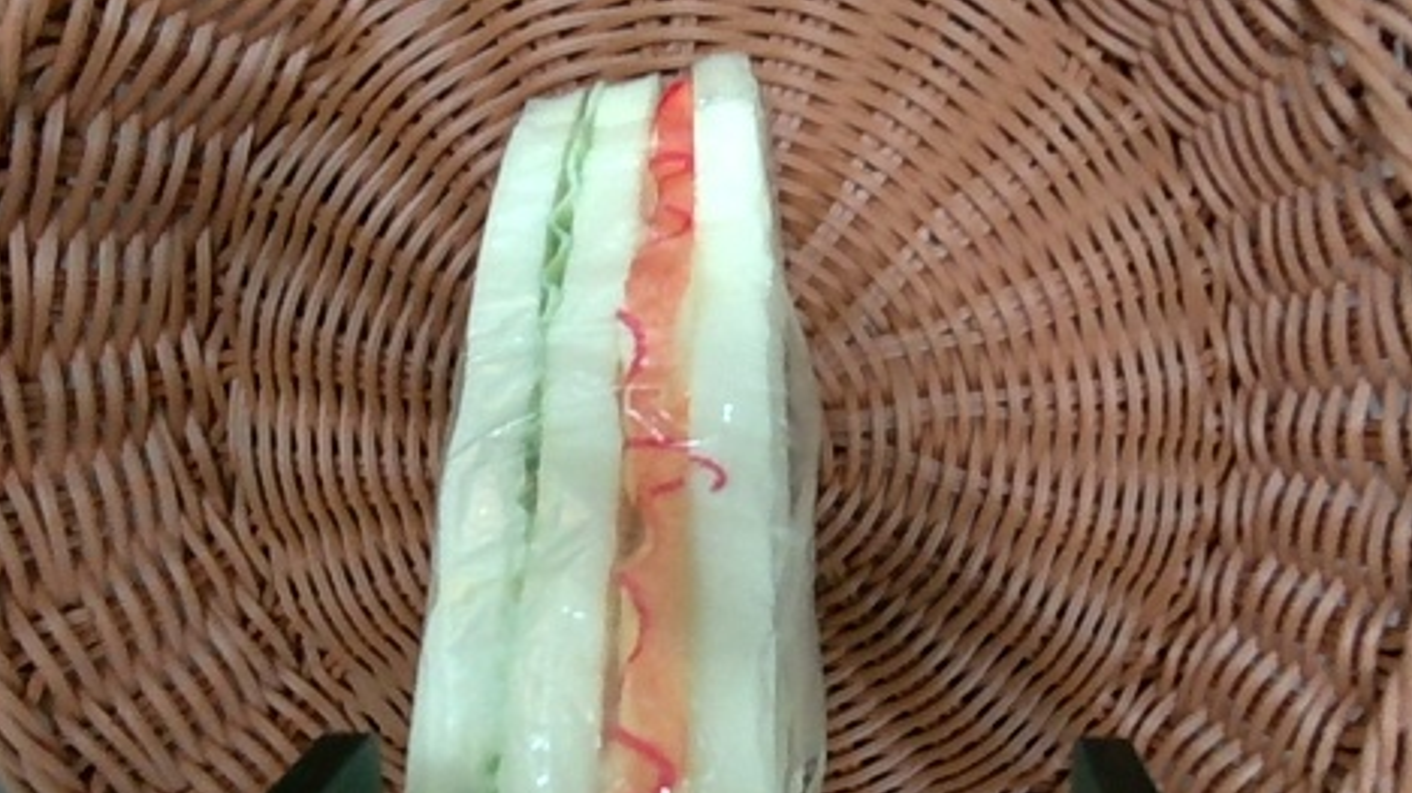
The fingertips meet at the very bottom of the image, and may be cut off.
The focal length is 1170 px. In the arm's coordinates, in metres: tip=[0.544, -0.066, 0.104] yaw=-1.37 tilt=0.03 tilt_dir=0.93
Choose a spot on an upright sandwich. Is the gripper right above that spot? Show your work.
Upright sandwich: pixel (629, 580)
Going straight down, the gripper lands at: (735, 755)
Gap right in the image ≈ -0.014 m
Gap up in the image ≈ 0.025 m
Image right, in the arm's axes = (cos(yaw), sin(yaw)) = (cos(-1.37), sin(-1.37)) = (0.199, -0.980)
Image up, in the arm's axes = (-sin(yaw), cos(yaw)) = (0.980, 0.199)
Move = gap right · image right + gap up · image up = -0.014 · (0.199, -0.980) + 0.025 · (0.980, 0.199) = (0.022, 0.019) m
Goal = tip + move = (0.544, -0.066) + (0.022, 0.019) = (0.566, -0.047) m
Distance to move = √(0.022² + 0.019²) = 0.029 m
Lined up (within 0.02 m)? 0.029 ≥ 0.02, so no
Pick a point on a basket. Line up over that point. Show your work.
Basket: pixel (1178, 339)
Going straight down, the gripper lands at: (735, 755)
Gap right in the image ≈ 0.085 m
Gap up in the image ≈ 0.048 m
Image right, in the arm's axes = (cos(yaw), sin(yaw)) = (cos(-1.37), sin(-1.37)) = (0.199, -0.980)
Image up, in the arm's axes = (-sin(yaw), cos(yaw)) = (0.980, 0.199)
Move = gap right · image right + gap up · image up = 0.085 · (0.199, -0.980) + 0.048 · (0.980, 0.199) = (0.064, -0.074) m
Goal = tip + move = (0.544, -0.066) + (0.064, -0.074) = (0.608, -0.140) m
Distance to move = √(0.064² + (-0.074)²) = 0.098 m
Already lined up (within 0.02 m)? 0.098 ≥ 0.02, so no
